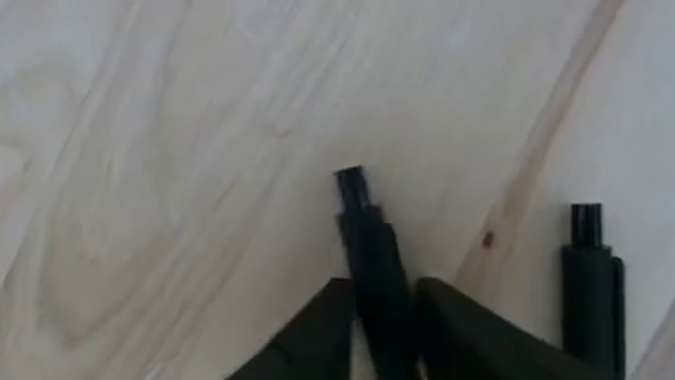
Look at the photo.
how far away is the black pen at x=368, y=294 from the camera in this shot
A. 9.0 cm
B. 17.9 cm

A

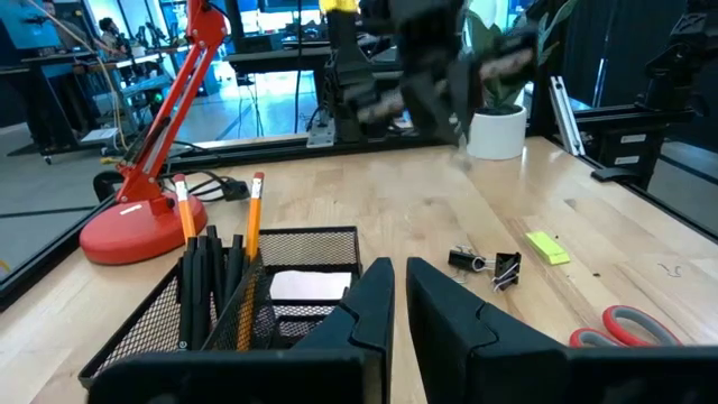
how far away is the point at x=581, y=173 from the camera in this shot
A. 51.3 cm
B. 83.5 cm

A

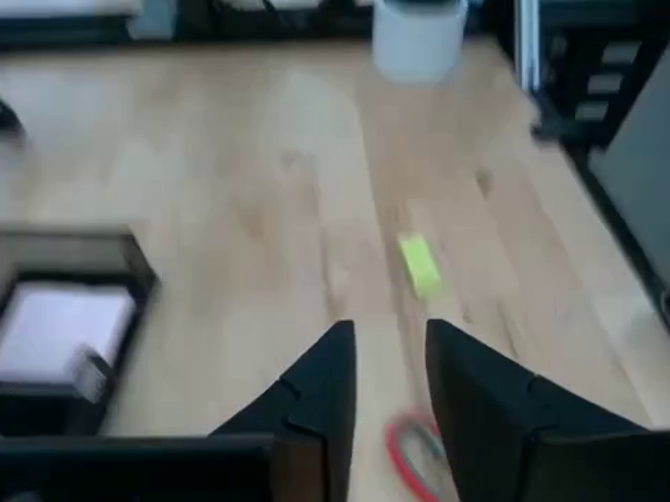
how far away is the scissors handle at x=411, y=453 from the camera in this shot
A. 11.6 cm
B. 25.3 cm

B

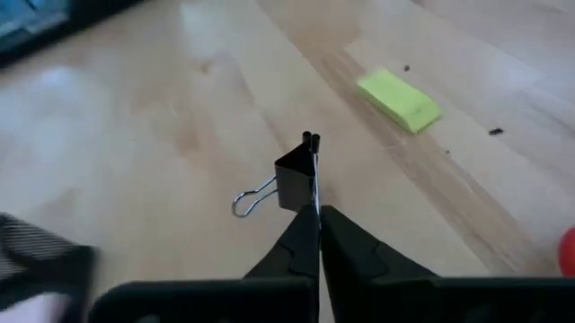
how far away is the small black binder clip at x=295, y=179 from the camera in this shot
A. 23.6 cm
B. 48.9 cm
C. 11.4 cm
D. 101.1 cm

C

